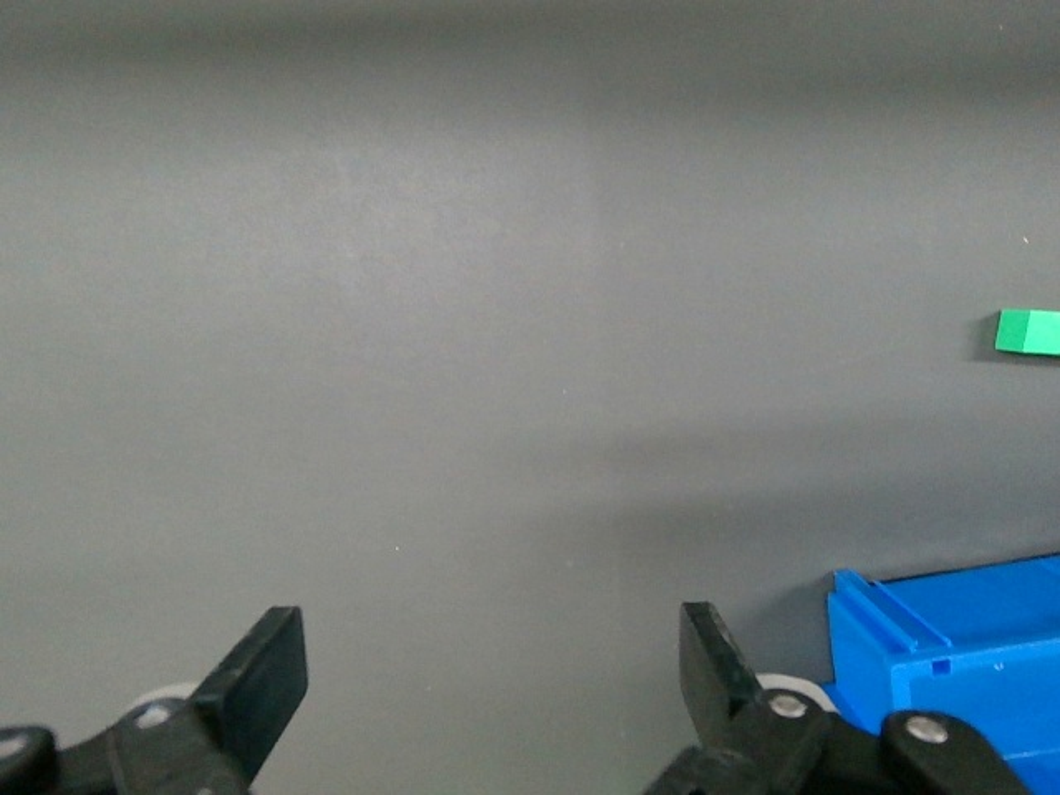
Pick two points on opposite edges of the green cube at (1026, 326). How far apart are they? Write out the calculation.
Actual size ≈ 3.9 cm
Edges: (1026, 308), (1026, 355)
Size in pixels = 355 - 308 = 47 px
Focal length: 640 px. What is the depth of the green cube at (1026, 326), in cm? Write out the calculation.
Distance = focal length · actual size / size in pixels = 640 · 3.9 / 47 = 53.1 cm
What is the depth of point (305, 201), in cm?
54.6
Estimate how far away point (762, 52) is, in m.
0.530
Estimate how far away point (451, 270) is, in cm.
55.5
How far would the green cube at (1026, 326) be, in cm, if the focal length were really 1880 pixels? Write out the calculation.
Distance = focal length · actual size / size in pixels = 1880 · 3.9 / 47 = 156.0 cm
